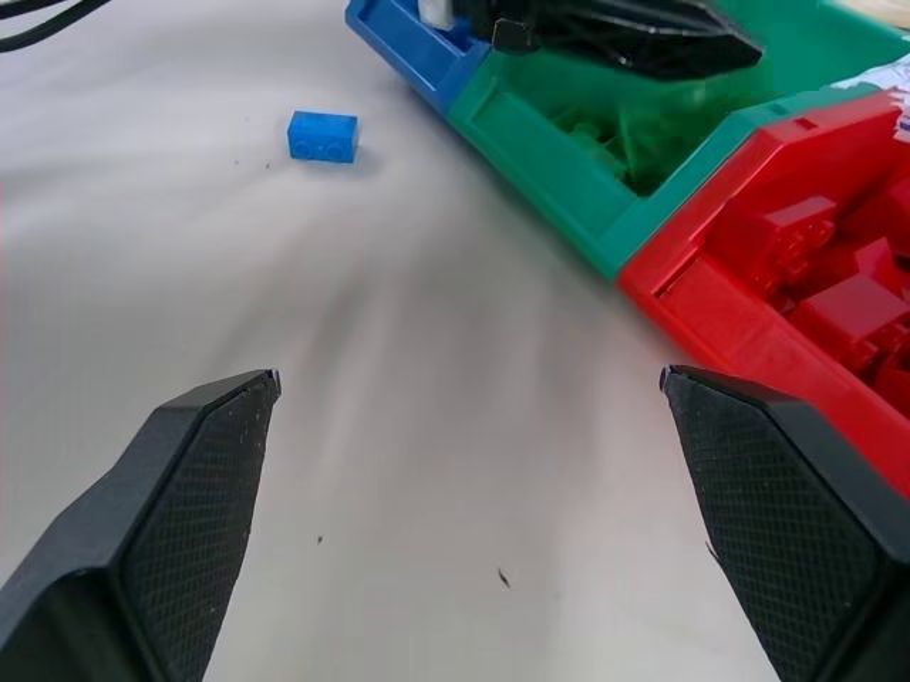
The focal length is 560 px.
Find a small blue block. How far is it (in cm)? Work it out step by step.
Location: (317, 135)
Edges: (287, 134), (358, 140)
Size in pixels = sqrt((358 - 287)^2 + (140 - 134)^2) = 71 px
True size: about 3.3 cm
Distance = focal length * true size / size in pixels = 560 * 3.3 / 71 = 26.0 cm
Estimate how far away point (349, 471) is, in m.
0.170
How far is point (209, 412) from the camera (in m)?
0.075
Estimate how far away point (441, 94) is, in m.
0.262
